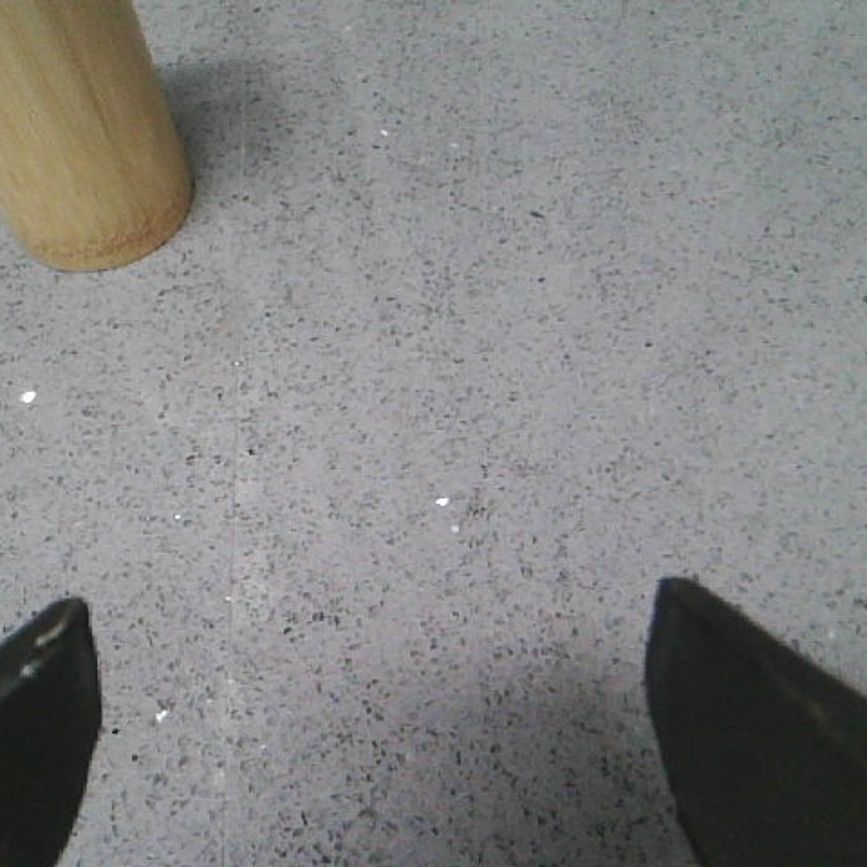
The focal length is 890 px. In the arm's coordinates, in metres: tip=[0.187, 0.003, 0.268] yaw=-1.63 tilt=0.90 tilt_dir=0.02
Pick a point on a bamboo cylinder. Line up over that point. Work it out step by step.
Bamboo cylinder: pixel (44, 91)
Spot straight below the gripper: (453, 811)
Gap right in the picture: about -0.111 m
Gap up in the picture: about 0.203 m
Picture right, in the arm's axes = (cos(yaw), sin(yaw)) = (cos(-1.63), sin(-1.63)) = (-0.059, -0.998)
Picture up, in the arm's axes = (-sin(yaw), cos(yaw)) = (0.998, -0.059)
Move = gap right * picture right + gap up * picture up = -0.111 * (-0.059, -0.998) + 0.203 * (0.998, -0.059) = (0.209, 0.099) m
Goal = tip + move = (0.187, 0.003) + (0.209, 0.099) = (0.396, 0.102) m
Distance to move = sqrt(0.209^2 + 0.099^2) = 0.231 m
Already lined up (within 0.02 m)? 0.231 >= 0.02, so no
